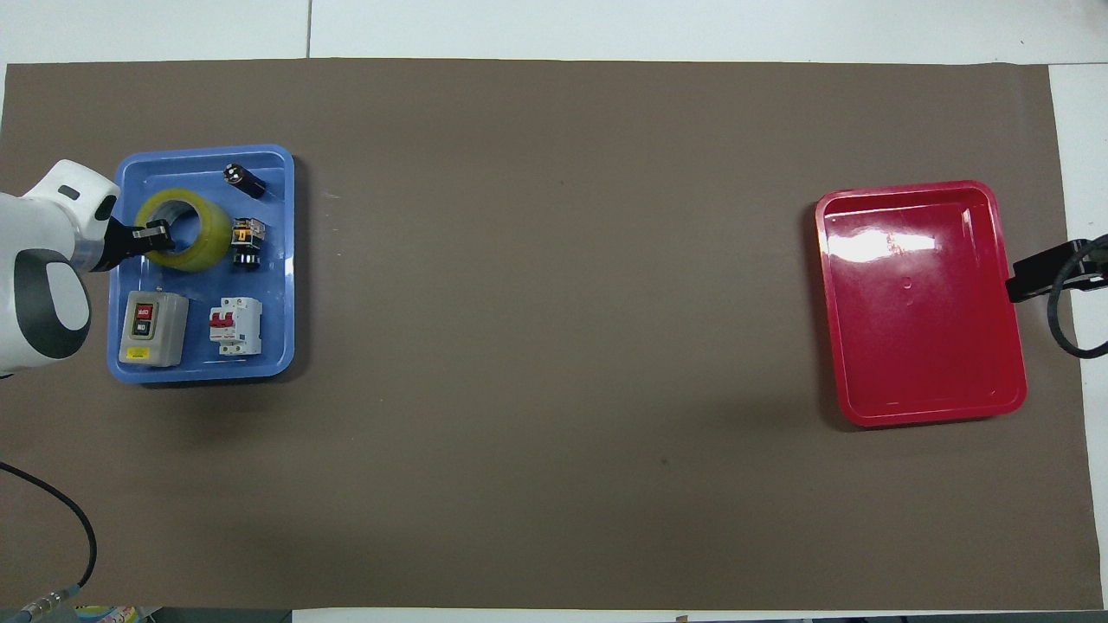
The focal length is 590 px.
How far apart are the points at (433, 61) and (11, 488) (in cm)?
84.9
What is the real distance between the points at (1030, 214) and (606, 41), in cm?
67.9
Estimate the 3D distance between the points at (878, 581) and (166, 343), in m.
1.026
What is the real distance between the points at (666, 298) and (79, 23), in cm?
99.9
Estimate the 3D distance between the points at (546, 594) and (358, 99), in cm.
76.6
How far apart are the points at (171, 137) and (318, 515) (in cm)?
59.9
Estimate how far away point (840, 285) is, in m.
0.847
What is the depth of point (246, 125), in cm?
88.6
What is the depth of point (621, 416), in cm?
84.2
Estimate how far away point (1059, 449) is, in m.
0.835
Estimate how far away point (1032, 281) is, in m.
0.470
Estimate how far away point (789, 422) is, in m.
0.841
